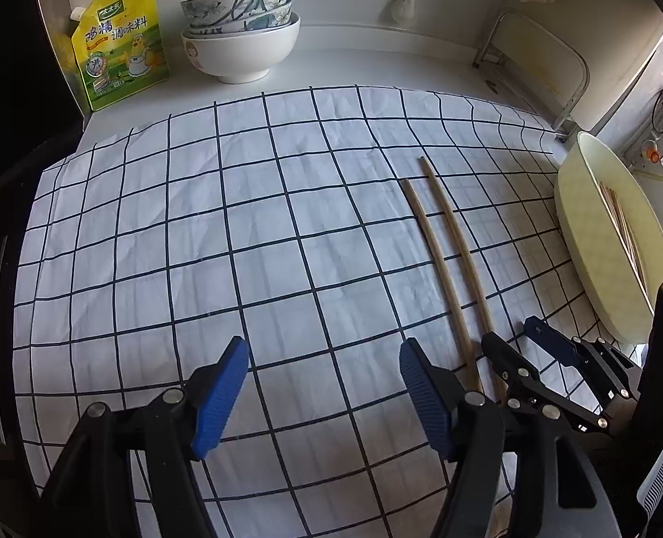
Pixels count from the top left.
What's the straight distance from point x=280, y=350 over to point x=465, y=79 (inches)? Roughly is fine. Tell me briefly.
In the real scene, point x=280, y=350 and point x=465, y=79 are separated by 20 in, point to point.
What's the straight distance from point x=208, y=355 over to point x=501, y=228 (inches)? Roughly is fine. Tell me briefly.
In the real scene, point x=208, y=355 and point x=501, y=228 are separated by 10 in, point to point.
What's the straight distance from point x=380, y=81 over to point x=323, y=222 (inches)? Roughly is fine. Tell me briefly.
In the real scene, point x=380, y=81 and point x=323, y=222 are separated by 10 in, point to point.
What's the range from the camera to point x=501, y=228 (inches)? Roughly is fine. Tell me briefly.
From where the picture was taken, point x=501, y=228 is about 9 in away.
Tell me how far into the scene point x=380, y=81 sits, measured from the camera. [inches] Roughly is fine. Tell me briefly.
The camera sees point x=380, y=81 at a depth of 12 in.
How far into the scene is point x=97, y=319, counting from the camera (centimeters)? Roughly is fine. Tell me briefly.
The distance between the lens and point x=97, y=319 is 15 cm.
